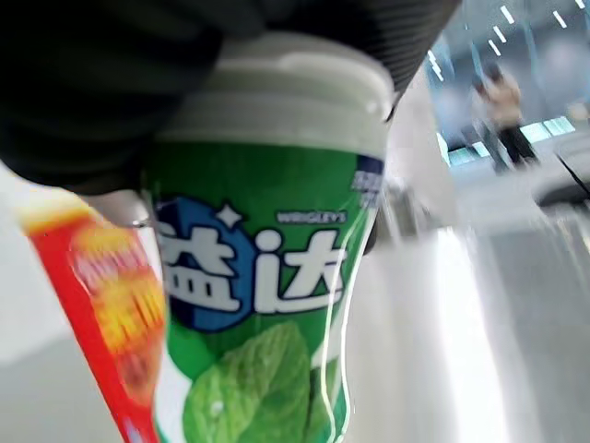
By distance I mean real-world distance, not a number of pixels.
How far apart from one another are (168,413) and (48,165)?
62 mm

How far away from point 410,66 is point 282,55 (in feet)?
0.116

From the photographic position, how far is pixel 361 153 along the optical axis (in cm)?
6.1

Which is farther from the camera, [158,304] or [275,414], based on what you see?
[158,304]

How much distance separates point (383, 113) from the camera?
66mm

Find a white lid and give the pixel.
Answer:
(277,100)

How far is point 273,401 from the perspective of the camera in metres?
0.065

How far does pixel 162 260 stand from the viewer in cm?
6.7

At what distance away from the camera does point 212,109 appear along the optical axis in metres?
0.055

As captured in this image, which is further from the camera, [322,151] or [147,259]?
[147,259]

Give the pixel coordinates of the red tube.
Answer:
(102, 314)

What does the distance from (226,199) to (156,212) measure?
0.018 m

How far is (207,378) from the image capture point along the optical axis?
6.6 centimetres

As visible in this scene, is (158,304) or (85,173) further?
(158,304)

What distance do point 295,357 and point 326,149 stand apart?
0.149ft

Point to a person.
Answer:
(501, 110)

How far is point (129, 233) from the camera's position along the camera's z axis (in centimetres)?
19.6

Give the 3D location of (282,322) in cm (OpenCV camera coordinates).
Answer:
(0.0, 1.9, 6.3)

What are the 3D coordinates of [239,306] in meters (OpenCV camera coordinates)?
(-0.009, 0.015, 0.062)

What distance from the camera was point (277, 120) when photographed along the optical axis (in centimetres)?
5.5
